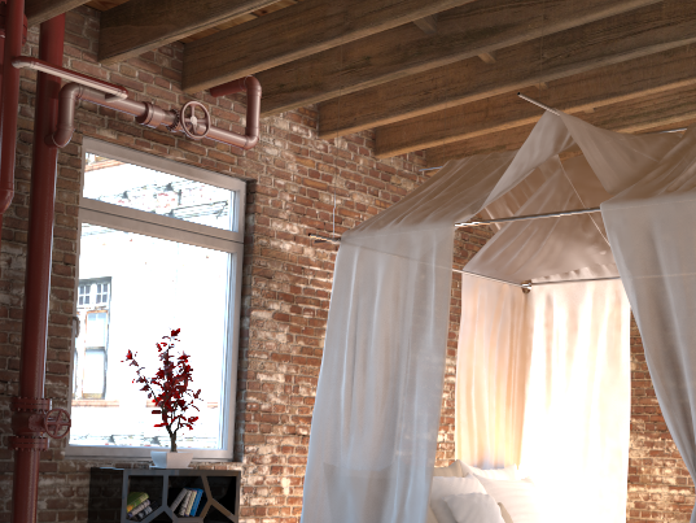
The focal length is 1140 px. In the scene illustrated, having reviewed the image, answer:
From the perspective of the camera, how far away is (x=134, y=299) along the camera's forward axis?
681 cm

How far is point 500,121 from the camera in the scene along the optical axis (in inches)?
301

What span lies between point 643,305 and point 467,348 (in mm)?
2163

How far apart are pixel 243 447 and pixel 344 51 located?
2.50 metres

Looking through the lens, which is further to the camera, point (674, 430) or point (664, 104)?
point (664, 104)

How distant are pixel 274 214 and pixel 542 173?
192cm

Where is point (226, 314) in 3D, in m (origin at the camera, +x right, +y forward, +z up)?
(-0.77, 7.32, -0.34)

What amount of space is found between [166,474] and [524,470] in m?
2.35

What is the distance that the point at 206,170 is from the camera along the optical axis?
24.0ft

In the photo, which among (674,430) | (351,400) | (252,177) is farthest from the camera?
(252,177)

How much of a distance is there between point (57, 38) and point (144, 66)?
78 cm

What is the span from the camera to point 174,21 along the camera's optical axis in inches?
246

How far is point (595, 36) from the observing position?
654cm

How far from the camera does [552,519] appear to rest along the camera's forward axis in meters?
7.04

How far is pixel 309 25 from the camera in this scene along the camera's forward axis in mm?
6412

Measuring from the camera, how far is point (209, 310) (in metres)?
7.22

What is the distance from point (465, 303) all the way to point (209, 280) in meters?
1.61

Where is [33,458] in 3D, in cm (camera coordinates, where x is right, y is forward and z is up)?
(-158, 584, -100)

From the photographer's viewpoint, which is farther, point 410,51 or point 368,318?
point 410,51

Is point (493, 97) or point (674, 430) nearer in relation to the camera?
point (674, 430)

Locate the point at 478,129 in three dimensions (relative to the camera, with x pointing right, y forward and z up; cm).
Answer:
(88, 775, 88)

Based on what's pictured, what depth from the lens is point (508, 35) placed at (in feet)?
20.4

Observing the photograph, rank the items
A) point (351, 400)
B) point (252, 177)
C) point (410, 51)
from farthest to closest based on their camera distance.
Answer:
point (252, 177)
point (410, 51)
point (351, 400)
